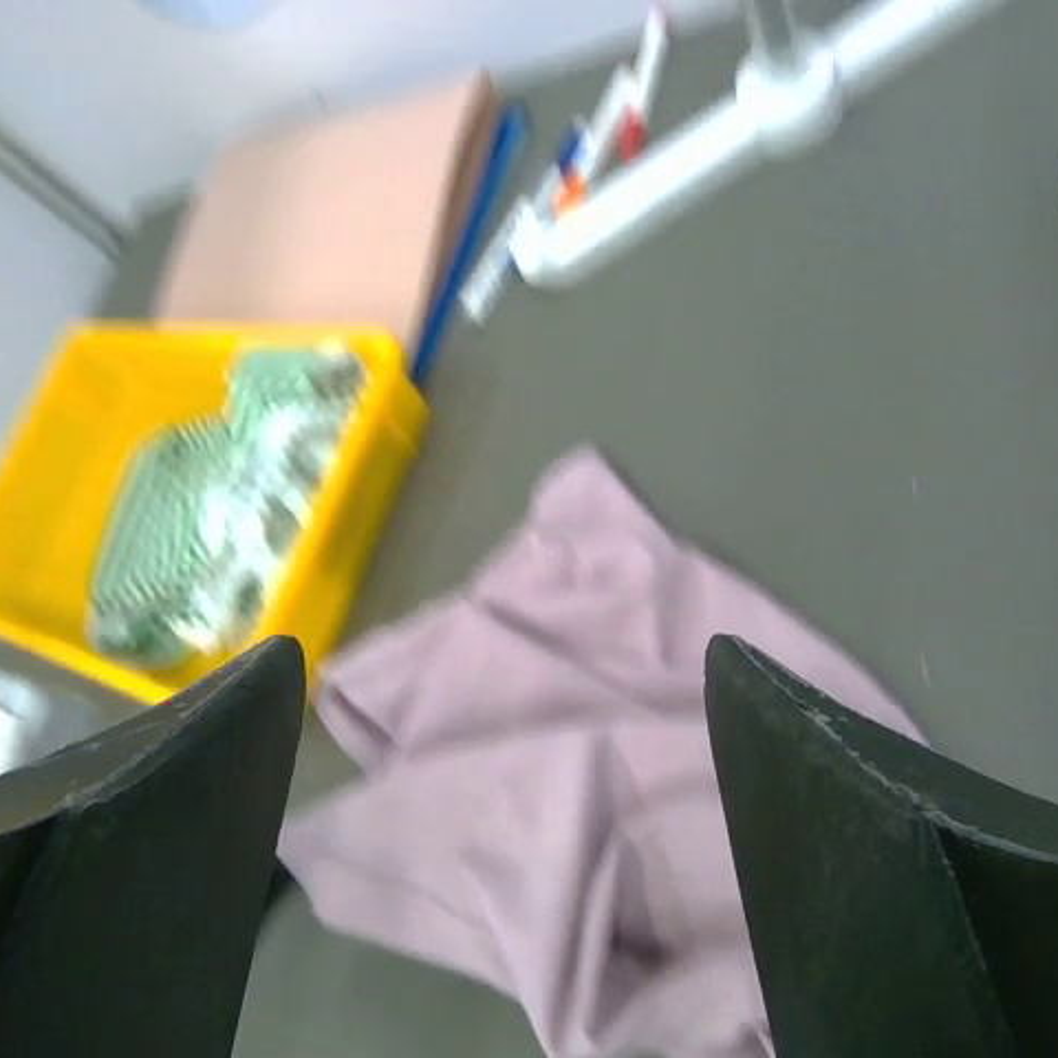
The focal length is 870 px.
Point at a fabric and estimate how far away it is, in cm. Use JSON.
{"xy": [532, 843], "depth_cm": 34.7}
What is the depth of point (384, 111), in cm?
66.6
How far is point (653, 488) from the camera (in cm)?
45.6
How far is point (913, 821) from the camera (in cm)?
7.5
